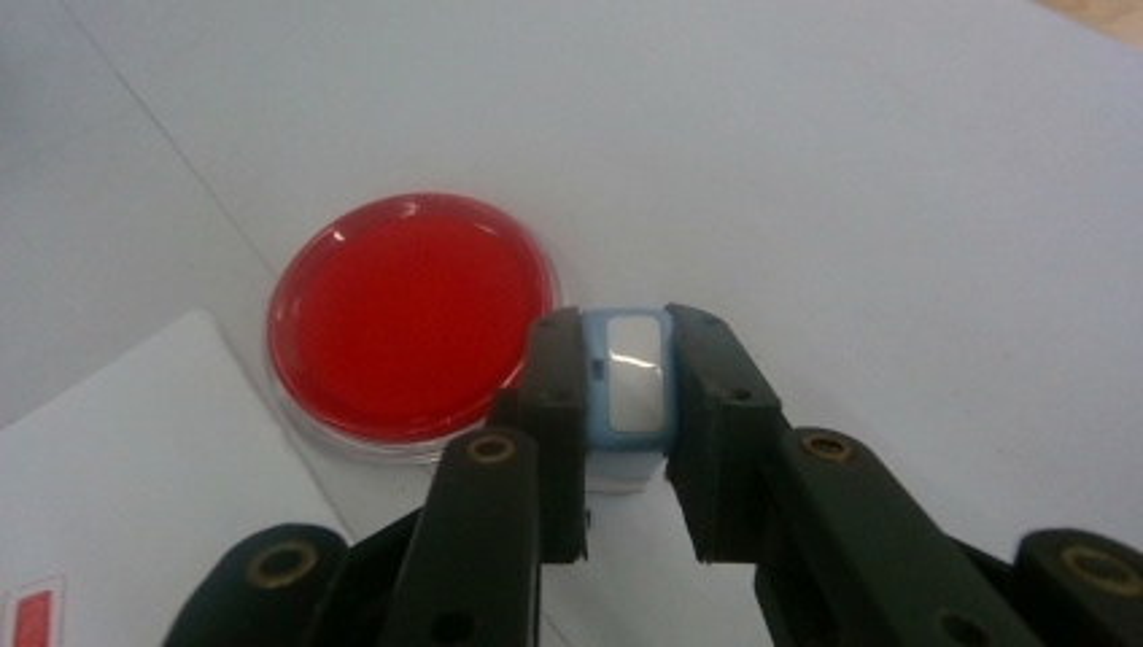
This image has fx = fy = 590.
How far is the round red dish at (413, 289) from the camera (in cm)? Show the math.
Real size ≈ 7.4 cm
Edges: (345, 433), (464, 197)
Size in pixels = sqrt((464 - 345)^2 + (433 - 197)^2) = 264 px
Depth = focal length * real size / size in pixels = 590 * 7.4 / 264 = 16.5 cm
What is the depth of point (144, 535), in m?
0.14
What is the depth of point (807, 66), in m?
0.22
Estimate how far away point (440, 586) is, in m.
0.05
